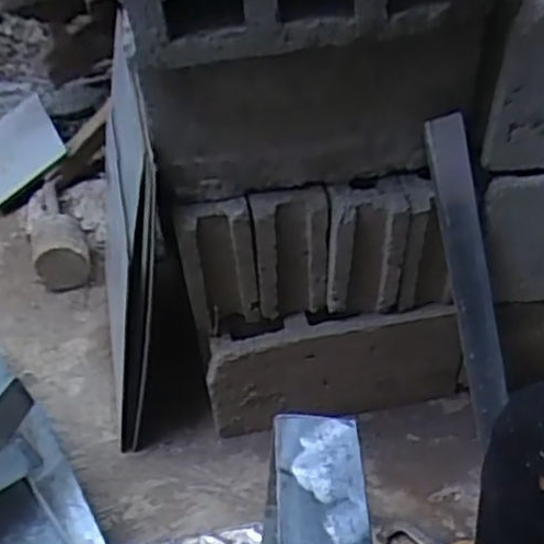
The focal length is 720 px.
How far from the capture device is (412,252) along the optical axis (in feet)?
3.370

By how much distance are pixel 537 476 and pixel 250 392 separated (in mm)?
687

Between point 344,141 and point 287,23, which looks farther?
point 344,141

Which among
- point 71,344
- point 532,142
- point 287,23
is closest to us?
point 287,23

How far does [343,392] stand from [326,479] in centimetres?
77.8

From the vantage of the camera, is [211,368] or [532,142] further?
[211,368]

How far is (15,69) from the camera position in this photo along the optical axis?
228.2 centimetres

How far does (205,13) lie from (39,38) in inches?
67.30

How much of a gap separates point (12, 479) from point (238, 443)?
0.355 metres

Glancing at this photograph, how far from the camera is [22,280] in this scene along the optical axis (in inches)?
61.23

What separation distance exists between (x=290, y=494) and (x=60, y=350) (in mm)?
1071

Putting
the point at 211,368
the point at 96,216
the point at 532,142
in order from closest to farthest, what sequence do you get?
the point at 532,142 < the point at 211,368 < the point at 96,216

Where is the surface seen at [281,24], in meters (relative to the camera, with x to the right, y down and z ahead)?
(0.013, -0.244, 0.804)

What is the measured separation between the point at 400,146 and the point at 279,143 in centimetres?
16.3

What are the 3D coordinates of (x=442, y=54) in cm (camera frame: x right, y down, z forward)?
(20.1, -24.6, 90.0)

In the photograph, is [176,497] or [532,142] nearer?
[532,142]

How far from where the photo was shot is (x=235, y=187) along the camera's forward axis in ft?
3.234

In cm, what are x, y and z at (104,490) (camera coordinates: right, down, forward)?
(-25.7, 33.5, 108.3)

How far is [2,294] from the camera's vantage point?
1526 millimetres

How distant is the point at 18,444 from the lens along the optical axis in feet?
3.006

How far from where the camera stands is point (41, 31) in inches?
91.21

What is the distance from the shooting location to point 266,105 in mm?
893

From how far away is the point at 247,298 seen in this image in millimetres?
1052
